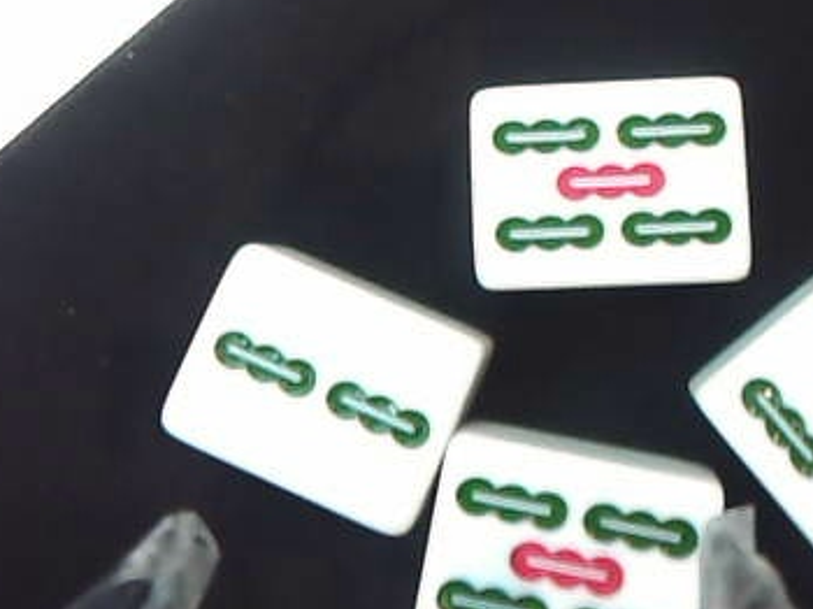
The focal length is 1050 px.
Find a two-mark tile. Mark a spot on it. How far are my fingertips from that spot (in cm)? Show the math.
Where the fingertips would meet: at (439, 574), depth: about 9.5 cm
Two-mark tile: at (326, 384), depth: about 16.7 cm
Forward = object depth - fingertip depth = 16.7 - 9.5 = 7.2 cm
Right of the fingertips: about -2.5 cm
Down from the fingertips: about -0.1 cm
Distance = sqrt(forward^2 + right^2 + down^2) = sqrt(7.2^2 + (-2.5)^2 + (-0.1)^2) = 7.6 cm
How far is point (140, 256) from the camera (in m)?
0.193
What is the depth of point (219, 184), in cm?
19.4
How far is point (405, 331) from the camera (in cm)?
16.7
